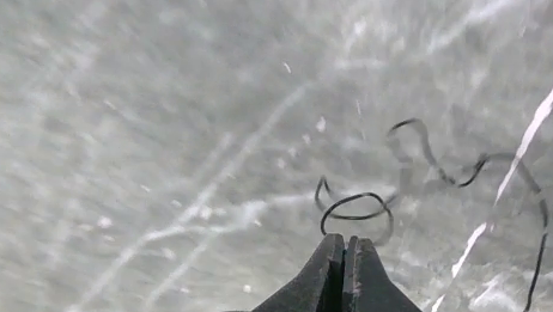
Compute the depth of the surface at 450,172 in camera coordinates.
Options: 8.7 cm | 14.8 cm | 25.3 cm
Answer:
25.3 cm
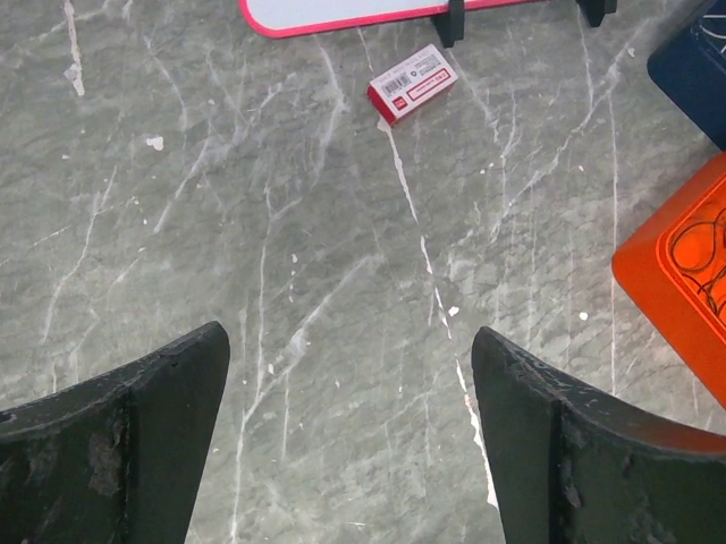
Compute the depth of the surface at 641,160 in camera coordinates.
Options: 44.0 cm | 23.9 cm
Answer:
44.0 cm
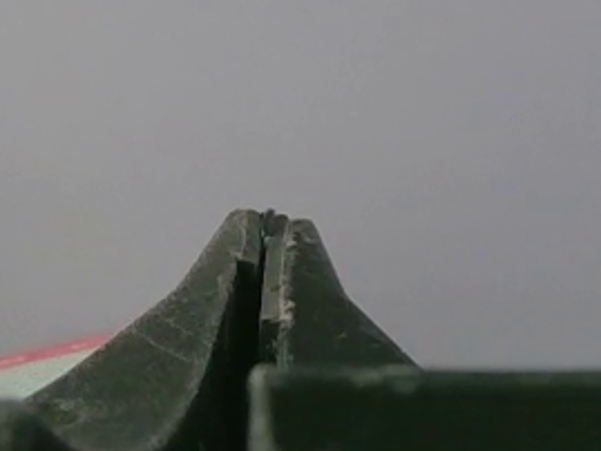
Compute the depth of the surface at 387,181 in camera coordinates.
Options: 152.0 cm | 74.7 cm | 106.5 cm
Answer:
74.7 cm
